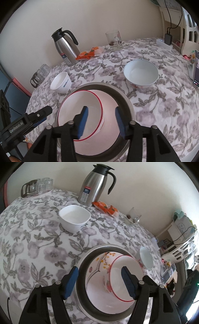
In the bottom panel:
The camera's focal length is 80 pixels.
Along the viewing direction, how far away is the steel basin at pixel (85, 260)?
Depth: 18.1 centimeters.
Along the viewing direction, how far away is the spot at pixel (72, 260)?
Depth: 22.6 centimeters.
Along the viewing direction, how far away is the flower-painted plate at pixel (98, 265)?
Depth: 20.8 centimeters.
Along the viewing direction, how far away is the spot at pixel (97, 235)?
Depth: 31.7 centimeters.
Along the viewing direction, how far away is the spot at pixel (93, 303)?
Depth: 13.7 centimeters.
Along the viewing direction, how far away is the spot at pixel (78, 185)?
Depth: 41.1 centimeters.
